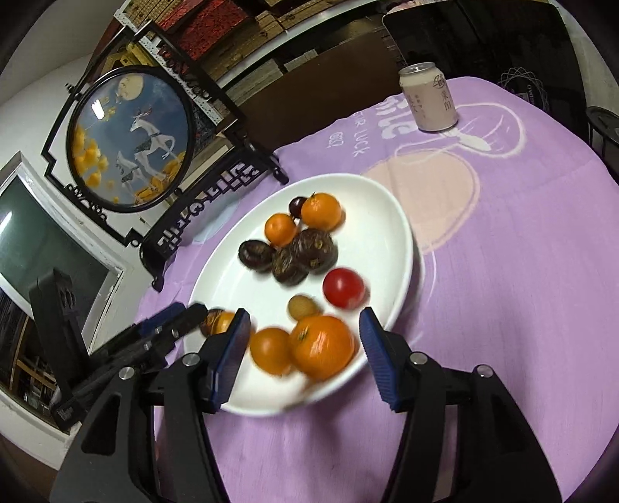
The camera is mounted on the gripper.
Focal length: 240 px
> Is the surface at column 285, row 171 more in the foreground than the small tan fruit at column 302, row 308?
no
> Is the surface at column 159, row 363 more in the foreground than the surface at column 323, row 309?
yes
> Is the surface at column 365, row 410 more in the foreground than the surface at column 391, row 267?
yes
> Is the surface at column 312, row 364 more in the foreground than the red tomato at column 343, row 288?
yes
